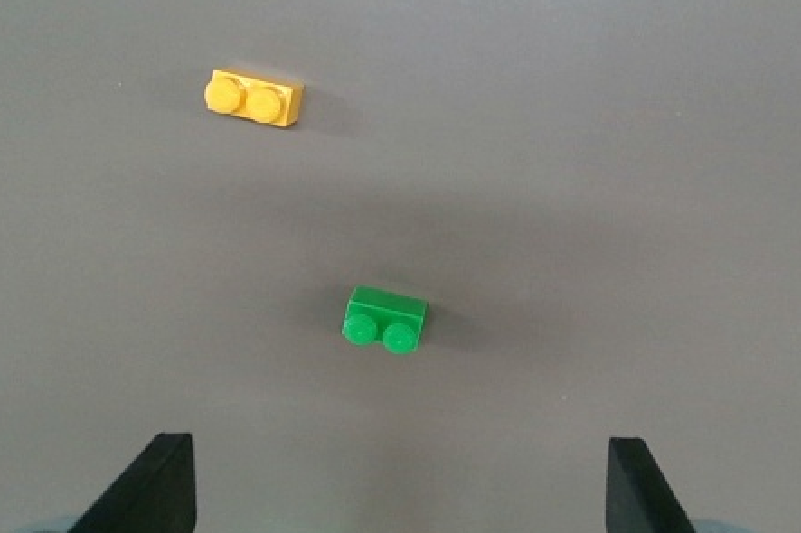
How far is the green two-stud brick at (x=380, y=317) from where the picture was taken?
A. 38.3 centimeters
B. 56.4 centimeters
B
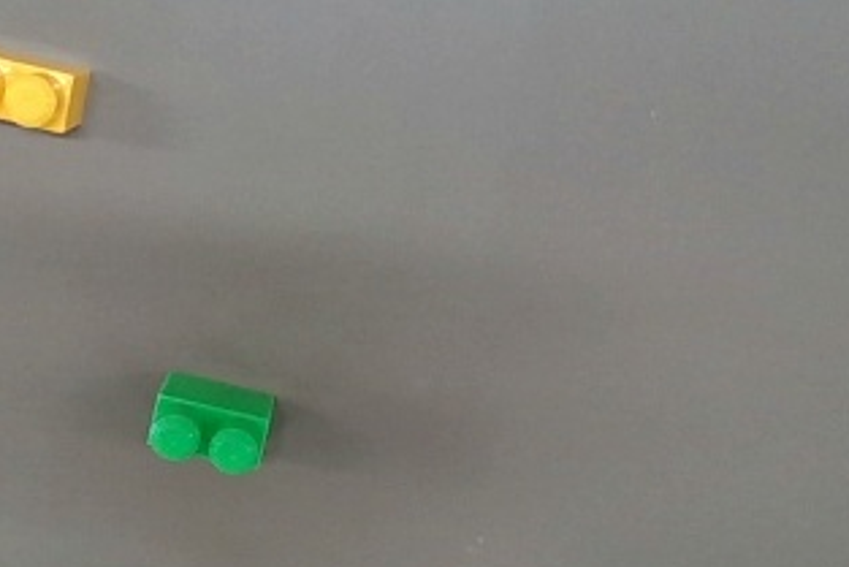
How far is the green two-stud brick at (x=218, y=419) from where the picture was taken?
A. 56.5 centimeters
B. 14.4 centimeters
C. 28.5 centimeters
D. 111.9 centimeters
A
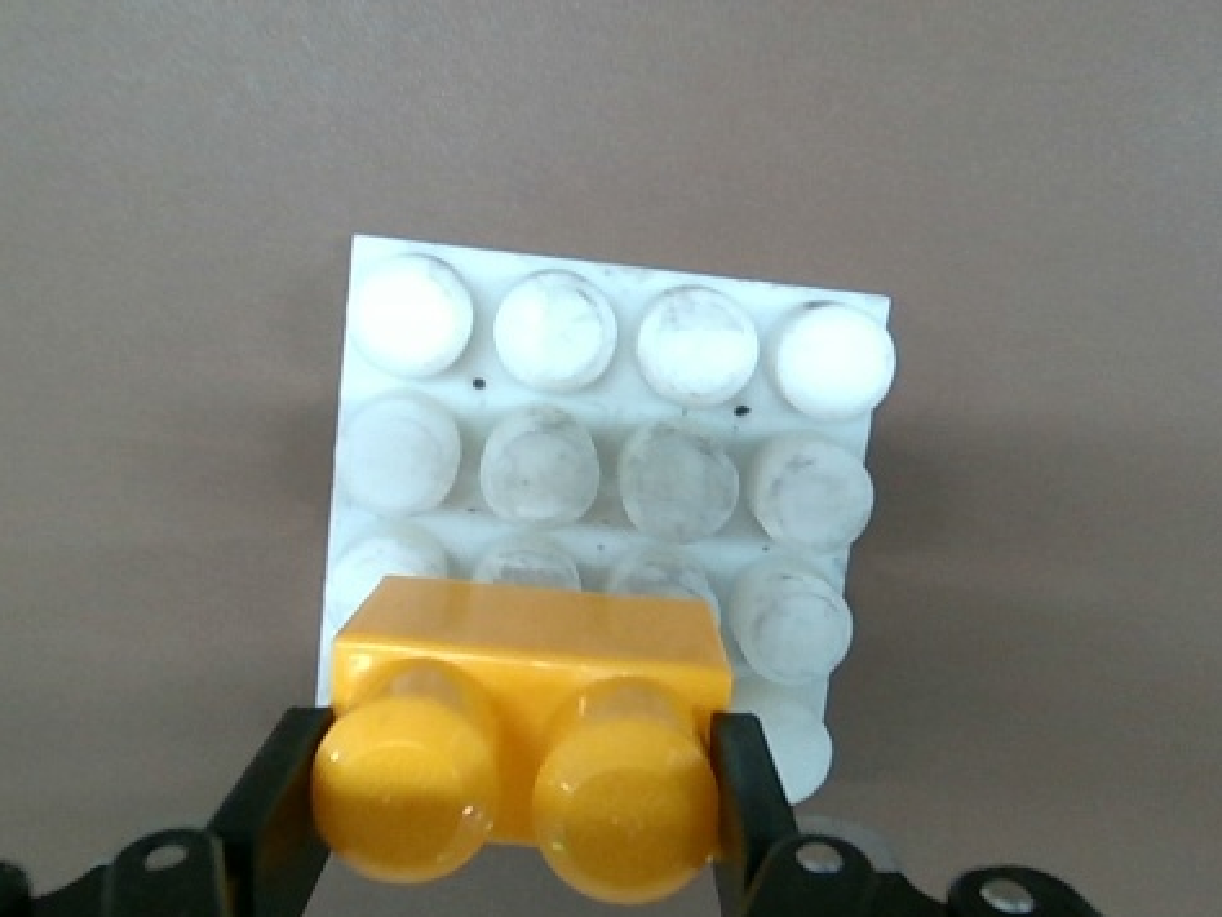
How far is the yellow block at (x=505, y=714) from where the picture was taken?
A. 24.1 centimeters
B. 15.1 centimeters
B
